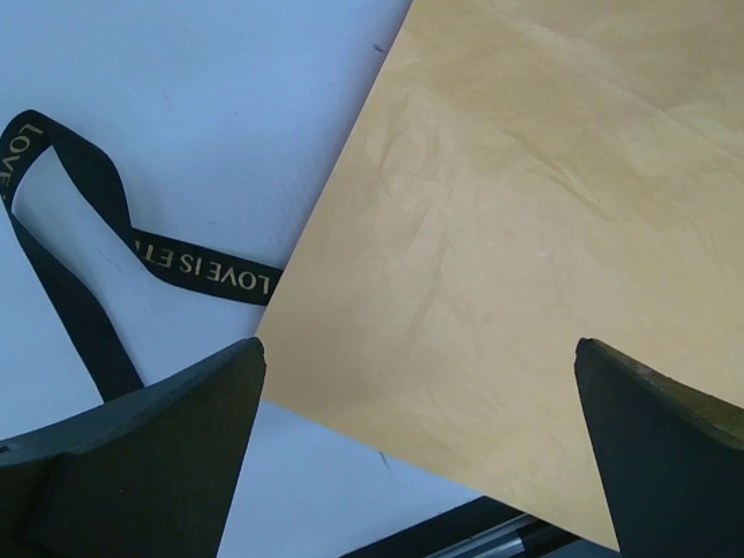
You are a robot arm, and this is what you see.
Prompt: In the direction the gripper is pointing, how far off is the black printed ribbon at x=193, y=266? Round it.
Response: 4 inches

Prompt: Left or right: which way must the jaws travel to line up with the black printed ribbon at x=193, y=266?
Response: left

